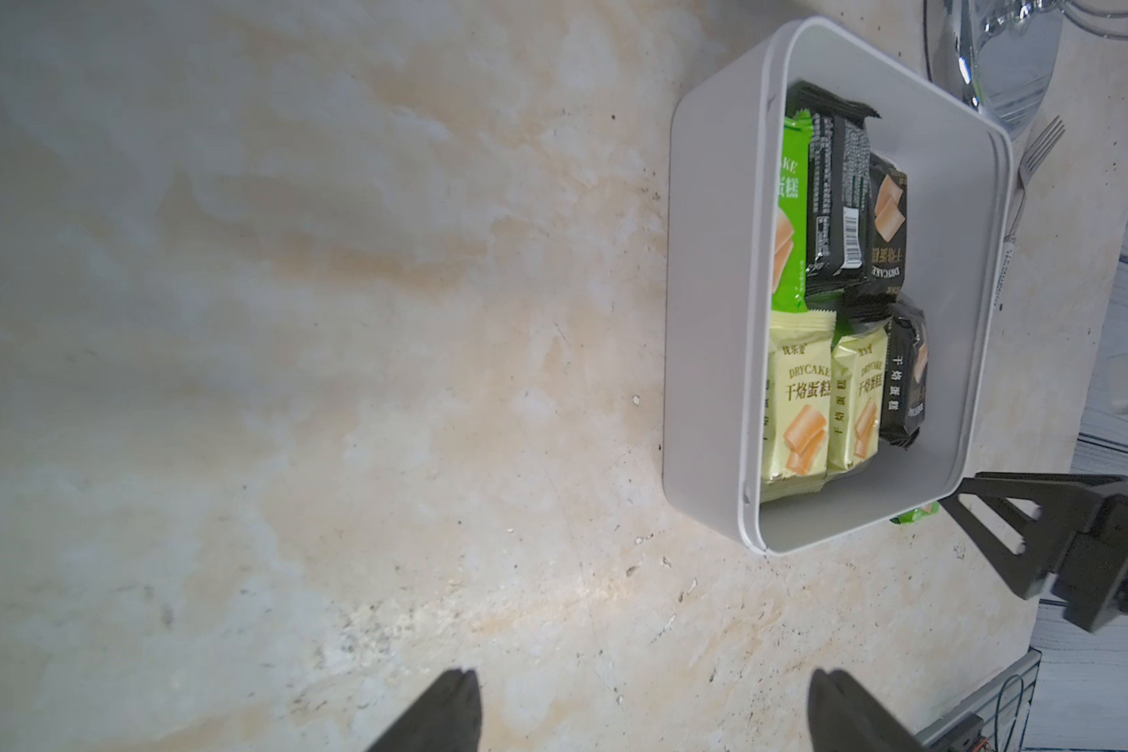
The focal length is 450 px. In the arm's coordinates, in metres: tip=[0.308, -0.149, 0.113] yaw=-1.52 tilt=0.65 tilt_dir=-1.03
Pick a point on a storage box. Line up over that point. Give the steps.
Storage box: at (949, 146)
Spot straight below the gripper: (485, 518)
Gap right in the image ~ 0.237 m
Gap up in the image ~ 0.155 m
Image right, in the arm's axes = (cos(yaw), sin(yaw)) = (cos(-1.52), sin(-1.52)) = (0.051, -0.999)
Image up, in the arm's axes = (-sin(yaw), cos(yaw)) = (0.999, 0.051)
Move = gap right * image right + gap up * image up = 0.237 * (0.051, -0.999) + 0.155 * (0.999, 0.051) = (0.167, -0.229) m
Goal = tip + move = (0.308, -0.149) + (0.167, -0.229) = (0.475, -0.378) m
Length of the move = sqrt(0.167**2 + (-0.229)**2) = 0.283 m
Already lined up (within 0.02 m)? 0.283 >= 0.02, so no
